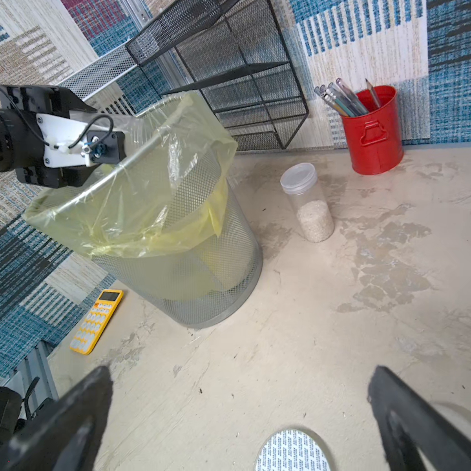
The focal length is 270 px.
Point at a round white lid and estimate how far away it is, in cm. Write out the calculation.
Pixel: (293, 450)
Edge pixels: (261, 450), (322, 450)
Apparent size = 322 - 261 = 61 px
Actual size ≈ 6.7 cm
Depth = focal length × actual size / apparent size = 270 × 6.7 / 61 = 29.7 cm
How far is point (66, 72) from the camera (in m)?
0.64
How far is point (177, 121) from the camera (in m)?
0.29
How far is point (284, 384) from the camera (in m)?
0.33
